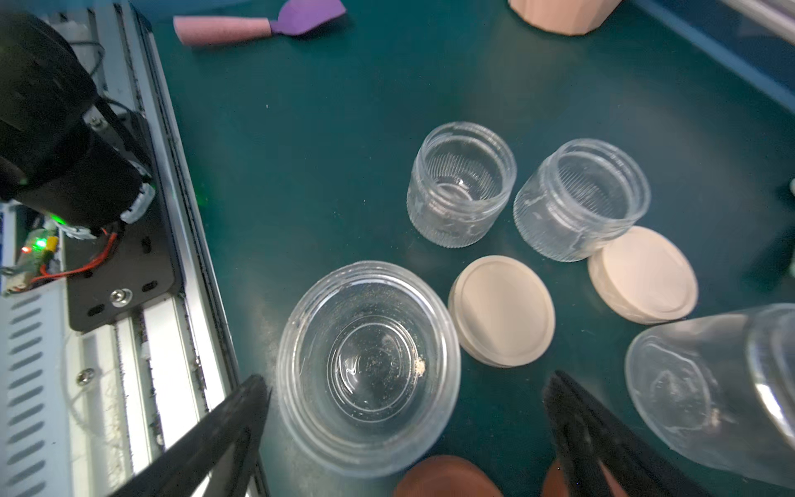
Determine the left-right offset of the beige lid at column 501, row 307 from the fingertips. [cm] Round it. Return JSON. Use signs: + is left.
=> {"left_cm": -8}
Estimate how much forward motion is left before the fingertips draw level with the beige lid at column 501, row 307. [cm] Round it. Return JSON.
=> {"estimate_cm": 11}
